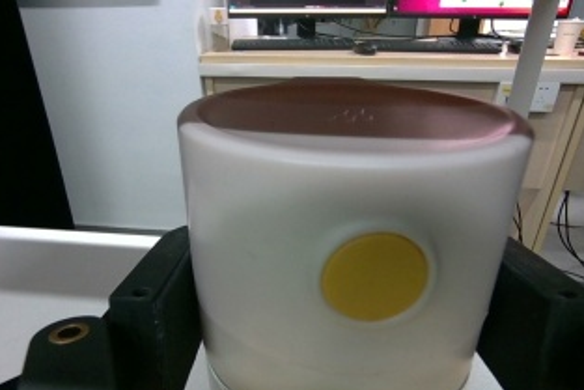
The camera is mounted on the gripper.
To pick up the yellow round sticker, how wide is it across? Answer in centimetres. 1.6
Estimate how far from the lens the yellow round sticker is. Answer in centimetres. 5.9
